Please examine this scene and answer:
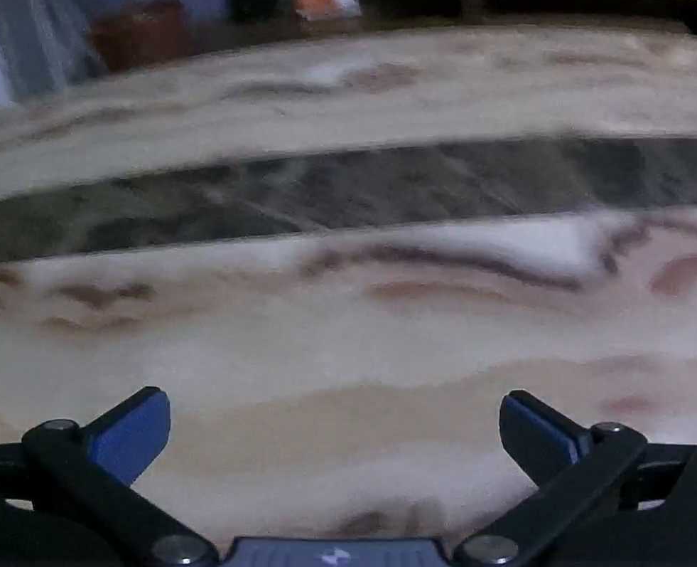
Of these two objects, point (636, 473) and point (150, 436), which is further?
point (150, 436)

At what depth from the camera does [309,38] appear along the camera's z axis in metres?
1.041

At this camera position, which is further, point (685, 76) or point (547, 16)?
point (547, 16)

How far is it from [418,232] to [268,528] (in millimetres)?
185

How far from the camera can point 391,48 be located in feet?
1.808

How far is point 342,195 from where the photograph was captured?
1.117 ft

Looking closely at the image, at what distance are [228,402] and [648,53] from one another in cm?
58.9

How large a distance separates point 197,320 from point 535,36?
0.521 meters

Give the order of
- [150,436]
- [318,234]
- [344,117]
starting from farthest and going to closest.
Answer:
[344,117] > [318,234] > [150,436]

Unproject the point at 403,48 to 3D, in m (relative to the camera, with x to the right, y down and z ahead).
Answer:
(0.063, -0.262, 0.551)

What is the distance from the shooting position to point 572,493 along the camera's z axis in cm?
7.2

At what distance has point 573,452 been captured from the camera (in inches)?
3.79

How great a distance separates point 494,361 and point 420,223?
10.8 cm

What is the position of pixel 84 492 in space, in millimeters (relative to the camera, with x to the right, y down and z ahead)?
(-40, 32, 70)

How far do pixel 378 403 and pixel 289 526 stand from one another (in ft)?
0.213

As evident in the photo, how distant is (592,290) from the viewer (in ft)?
0.835

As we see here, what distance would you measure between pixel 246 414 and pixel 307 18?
114.8 centimetres

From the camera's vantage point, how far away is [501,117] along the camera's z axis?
40.2 centimetres

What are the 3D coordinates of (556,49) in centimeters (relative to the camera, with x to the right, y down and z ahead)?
(23.4, -25.8, 51.9)

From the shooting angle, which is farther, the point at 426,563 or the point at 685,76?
the point at 685,76

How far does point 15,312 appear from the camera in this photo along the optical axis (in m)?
0.293

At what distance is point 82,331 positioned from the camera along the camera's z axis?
0.274 metres

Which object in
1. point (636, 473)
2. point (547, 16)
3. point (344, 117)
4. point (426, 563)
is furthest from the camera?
point (547, 16)
